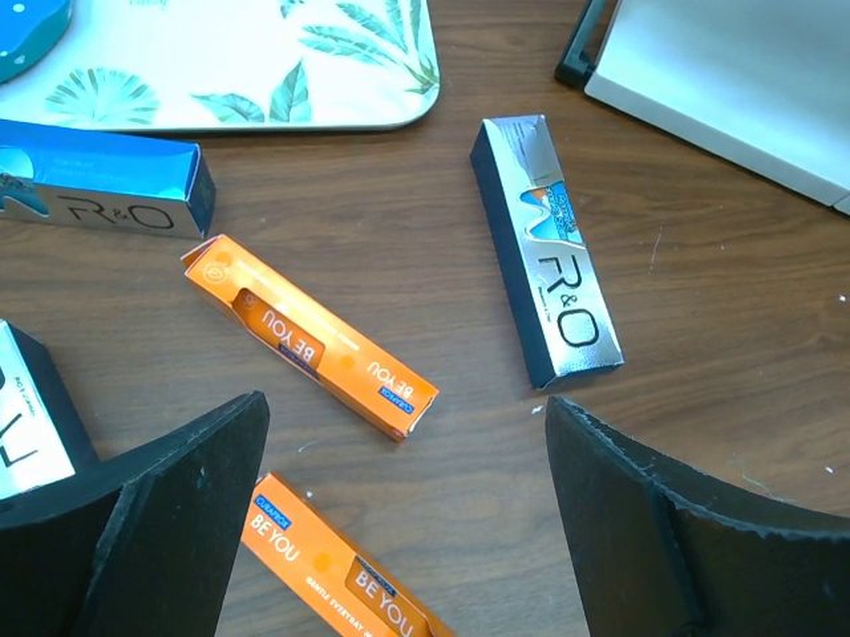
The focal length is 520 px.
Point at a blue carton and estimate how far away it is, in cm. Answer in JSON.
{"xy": [63, 175], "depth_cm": 29.1}
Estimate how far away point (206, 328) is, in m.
0.322
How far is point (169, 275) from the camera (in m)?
0.329
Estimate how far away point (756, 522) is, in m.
0.063
